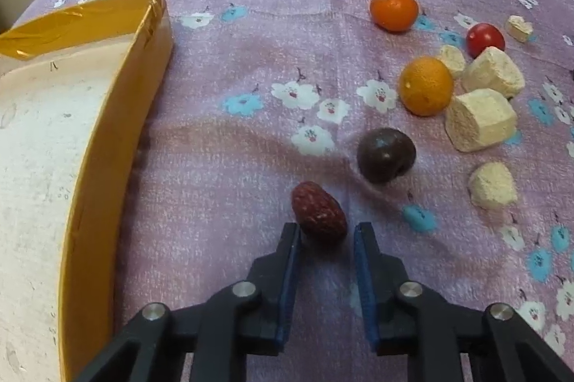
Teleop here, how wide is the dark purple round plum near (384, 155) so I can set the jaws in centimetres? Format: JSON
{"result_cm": 2.8}

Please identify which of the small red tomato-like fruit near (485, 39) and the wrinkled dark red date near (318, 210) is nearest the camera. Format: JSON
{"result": "wrinkled dark red date"}

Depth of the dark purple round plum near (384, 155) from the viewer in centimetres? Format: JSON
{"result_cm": 13.2}

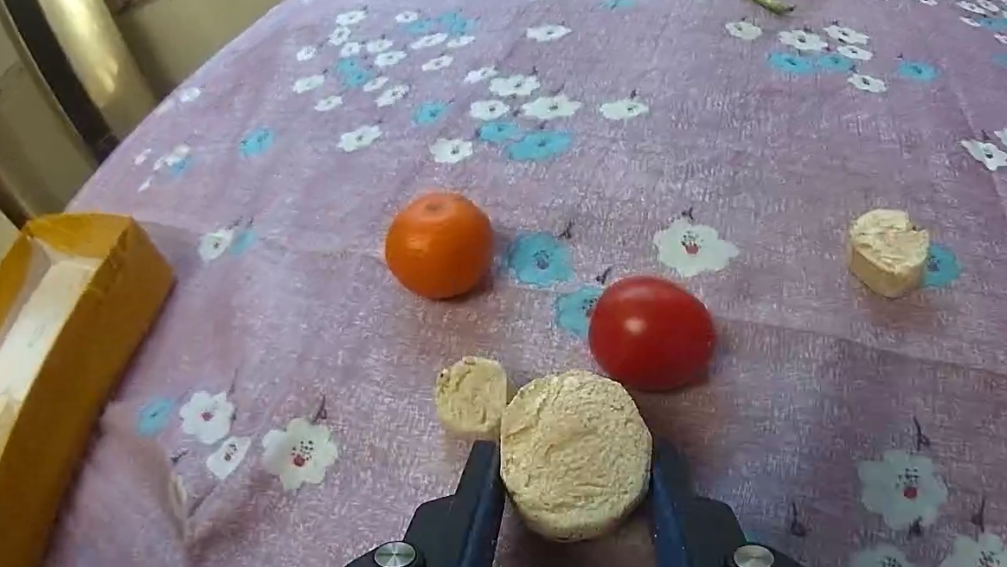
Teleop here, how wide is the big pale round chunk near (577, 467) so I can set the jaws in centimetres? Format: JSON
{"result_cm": 3.1}

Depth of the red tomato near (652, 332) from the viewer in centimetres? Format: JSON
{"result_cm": 12.7}

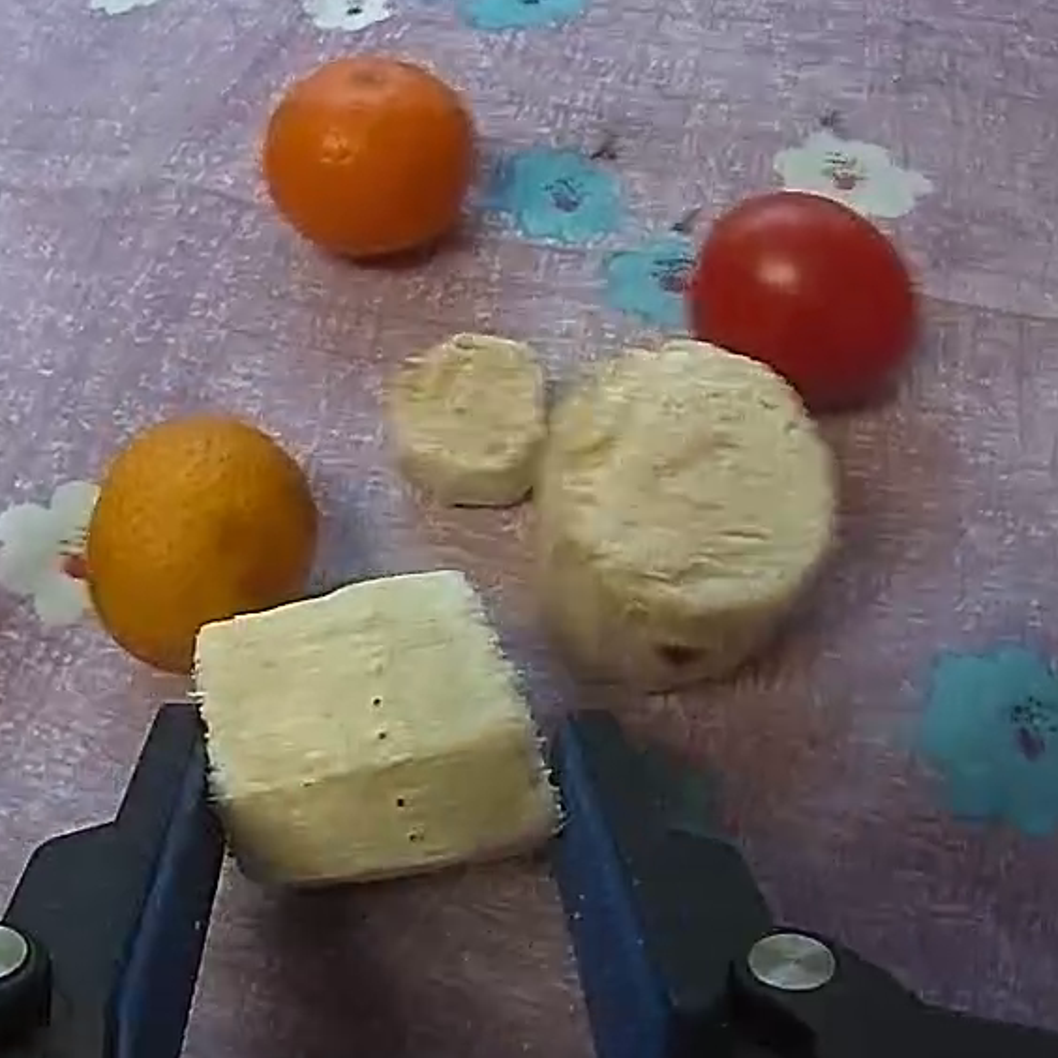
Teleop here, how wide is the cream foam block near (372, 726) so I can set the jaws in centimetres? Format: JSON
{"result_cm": 3.2}

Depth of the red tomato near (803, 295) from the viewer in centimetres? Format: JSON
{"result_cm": 14.3}

